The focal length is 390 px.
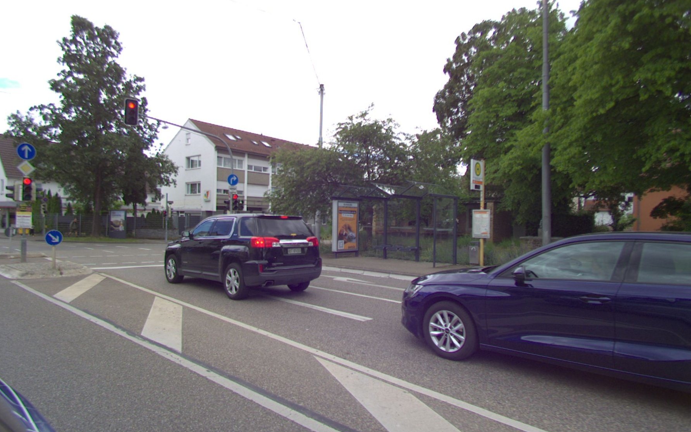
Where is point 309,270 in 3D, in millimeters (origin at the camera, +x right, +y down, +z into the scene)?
(-721, 1070, 7783)

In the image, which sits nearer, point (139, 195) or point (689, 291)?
point (689, 291)

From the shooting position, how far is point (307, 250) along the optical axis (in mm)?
7714

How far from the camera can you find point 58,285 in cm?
935

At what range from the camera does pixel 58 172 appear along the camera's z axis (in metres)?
33.1

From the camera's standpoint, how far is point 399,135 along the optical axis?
665 inches

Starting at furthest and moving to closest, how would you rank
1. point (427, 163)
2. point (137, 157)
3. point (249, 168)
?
point (249, 168), point (137, 157), point (427, 163)

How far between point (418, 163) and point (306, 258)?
36.4ft

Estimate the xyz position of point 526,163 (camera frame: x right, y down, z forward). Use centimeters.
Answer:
(939, -264, 2060)

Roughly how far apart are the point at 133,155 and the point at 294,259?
3415cm

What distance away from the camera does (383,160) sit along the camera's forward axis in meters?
16.9

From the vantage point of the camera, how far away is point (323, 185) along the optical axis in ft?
60.0

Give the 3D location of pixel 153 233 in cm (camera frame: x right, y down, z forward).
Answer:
(-1865, 169, 3699)

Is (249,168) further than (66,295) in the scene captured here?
Yes

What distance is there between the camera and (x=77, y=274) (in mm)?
10345

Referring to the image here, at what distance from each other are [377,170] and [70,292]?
12.6 metres

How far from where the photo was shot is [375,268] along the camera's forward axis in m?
13.3

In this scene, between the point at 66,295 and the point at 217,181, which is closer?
the point at 66,295

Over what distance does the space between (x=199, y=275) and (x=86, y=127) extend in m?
27.1

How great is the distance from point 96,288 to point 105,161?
83.7 feet

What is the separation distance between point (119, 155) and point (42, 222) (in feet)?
54.0

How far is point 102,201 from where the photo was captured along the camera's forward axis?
33.5 meters

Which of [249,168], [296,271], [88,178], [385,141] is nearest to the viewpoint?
[296,271]
